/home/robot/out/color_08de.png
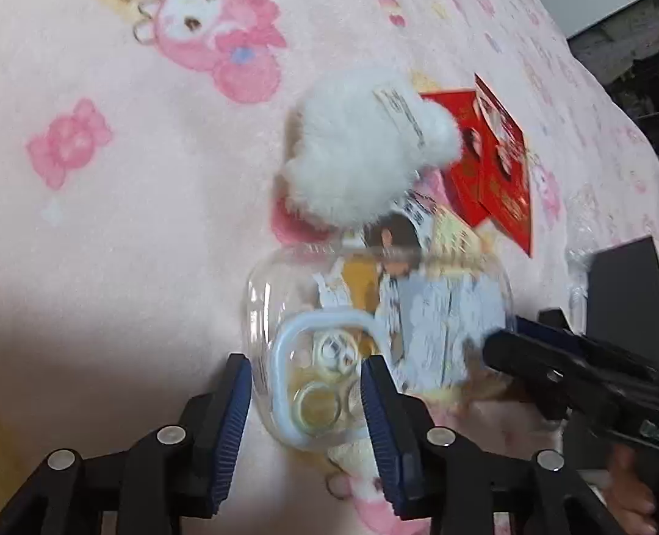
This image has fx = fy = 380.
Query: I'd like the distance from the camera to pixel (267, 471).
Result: 11.5 cm
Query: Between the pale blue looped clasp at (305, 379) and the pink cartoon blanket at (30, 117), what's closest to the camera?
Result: the pink cartoon blanket
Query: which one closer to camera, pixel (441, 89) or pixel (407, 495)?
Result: pixel (407, 495)
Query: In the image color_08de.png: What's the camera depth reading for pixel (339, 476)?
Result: 13.0 cm
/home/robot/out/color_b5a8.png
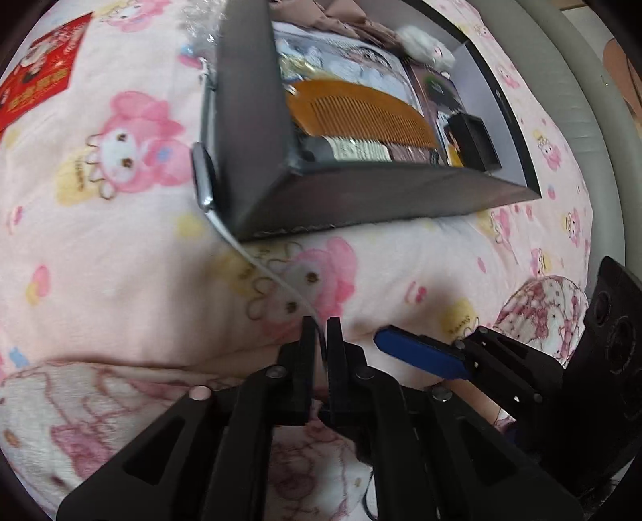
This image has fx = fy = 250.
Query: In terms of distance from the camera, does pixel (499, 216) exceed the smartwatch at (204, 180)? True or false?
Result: true
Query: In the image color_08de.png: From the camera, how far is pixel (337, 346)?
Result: 13.5 cm
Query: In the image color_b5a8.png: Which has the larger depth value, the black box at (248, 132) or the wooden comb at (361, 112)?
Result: the wooden comb
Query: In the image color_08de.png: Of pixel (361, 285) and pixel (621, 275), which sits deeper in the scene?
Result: pixel (621, 275)
